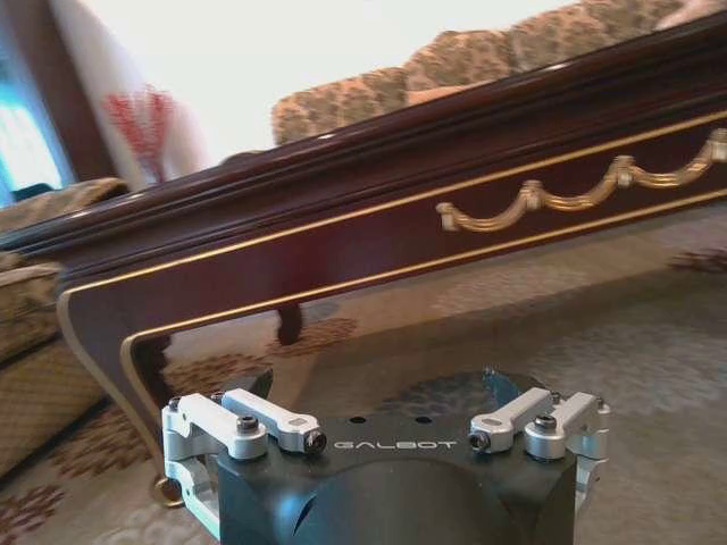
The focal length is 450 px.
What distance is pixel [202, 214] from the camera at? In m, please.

0.606 m

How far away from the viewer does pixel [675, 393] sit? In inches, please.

26.9 in

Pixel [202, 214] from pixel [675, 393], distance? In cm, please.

75.7 cm

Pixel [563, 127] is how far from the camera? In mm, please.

528 mm

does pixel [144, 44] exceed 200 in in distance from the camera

no

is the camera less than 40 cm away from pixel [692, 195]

no

